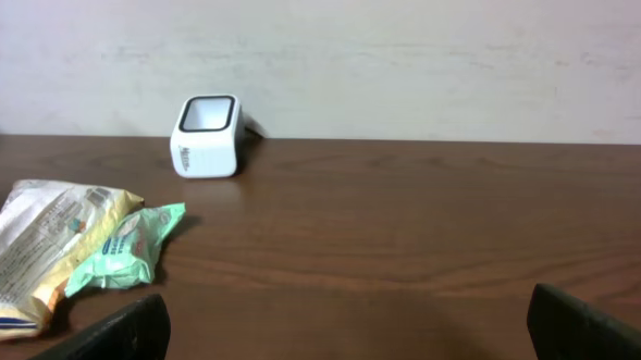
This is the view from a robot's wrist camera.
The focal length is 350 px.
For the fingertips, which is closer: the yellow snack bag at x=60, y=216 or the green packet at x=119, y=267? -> The green packet.
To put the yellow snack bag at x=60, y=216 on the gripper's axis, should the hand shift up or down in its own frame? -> Down.
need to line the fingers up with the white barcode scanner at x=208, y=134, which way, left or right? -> Left.
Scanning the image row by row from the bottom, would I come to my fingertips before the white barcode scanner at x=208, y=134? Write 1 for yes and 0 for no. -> 1.
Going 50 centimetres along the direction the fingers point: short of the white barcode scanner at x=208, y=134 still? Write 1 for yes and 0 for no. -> 0
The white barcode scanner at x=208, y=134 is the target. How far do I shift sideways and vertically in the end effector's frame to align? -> Left: 18.1 centimetres, then down: 5.1 centimetres.
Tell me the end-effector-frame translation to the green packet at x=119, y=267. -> Left: 19.4 centimetres, then down: 11.2 centimetres, then forward: 17.7 centimetres.
